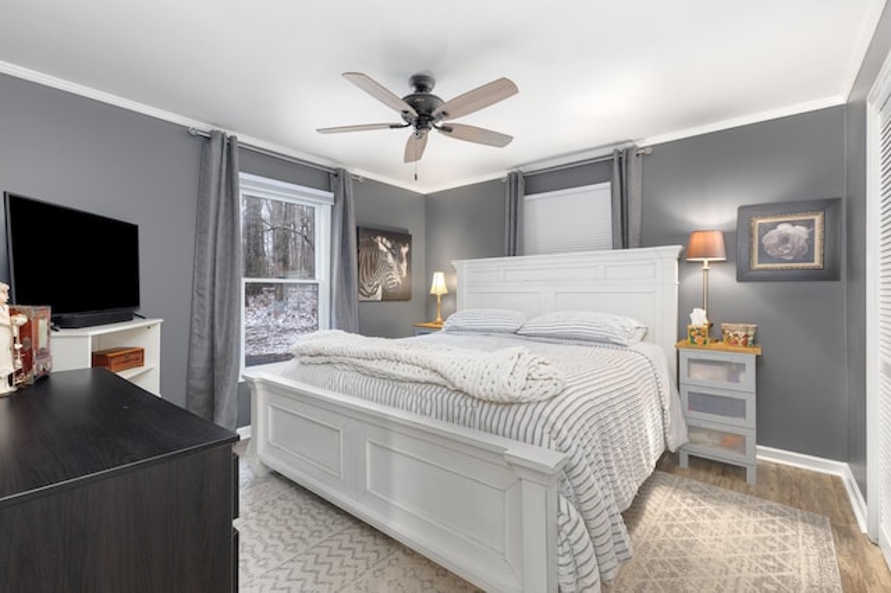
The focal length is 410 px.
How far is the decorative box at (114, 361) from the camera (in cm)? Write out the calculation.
Opposite edges: (91, 360), (144, 359)
True size ≈ 31.3 cm
Apparent size = √((144 - 91)² + (360 - 359)²) = 53 px
Distance from the camera = focal length · true size / apparent size = 410 · 31.3 / 53 = 242.1 cm
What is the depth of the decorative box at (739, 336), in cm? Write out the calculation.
Opposite edges: (721, 334), (756, 335)
True size ≈ 24.2 cm
Apparent size = √((756 - 721)² + (335 - 334)²) = 35 px
Distance from the camera = focal length · true size / apparent size = 410 · 24.2 / 35 = 283.5 cm
